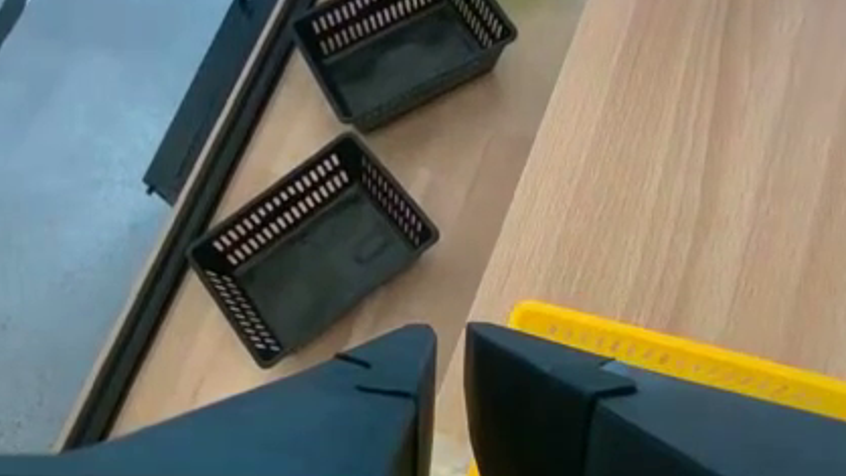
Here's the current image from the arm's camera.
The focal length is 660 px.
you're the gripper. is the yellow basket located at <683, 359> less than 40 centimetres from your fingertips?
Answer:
Yes.
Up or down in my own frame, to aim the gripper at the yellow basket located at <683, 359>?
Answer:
Down.
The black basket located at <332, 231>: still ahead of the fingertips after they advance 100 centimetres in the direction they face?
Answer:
No.
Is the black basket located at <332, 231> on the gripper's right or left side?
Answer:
Left.
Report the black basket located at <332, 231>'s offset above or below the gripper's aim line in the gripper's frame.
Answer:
11.6 centimetres down.
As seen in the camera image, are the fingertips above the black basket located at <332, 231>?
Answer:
No.
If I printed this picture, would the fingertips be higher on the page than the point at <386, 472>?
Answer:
Yes.
